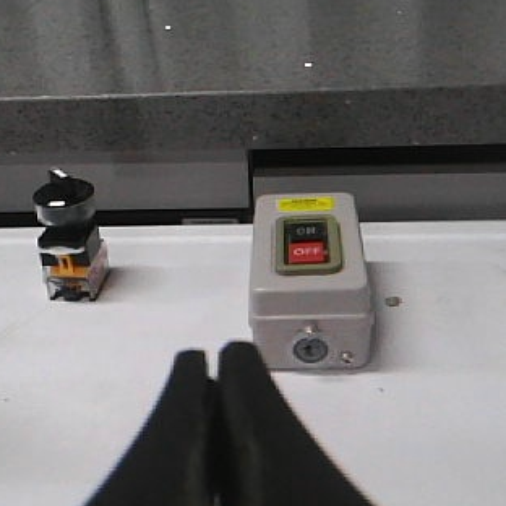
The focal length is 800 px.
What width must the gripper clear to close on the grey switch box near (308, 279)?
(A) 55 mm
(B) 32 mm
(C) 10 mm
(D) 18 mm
A
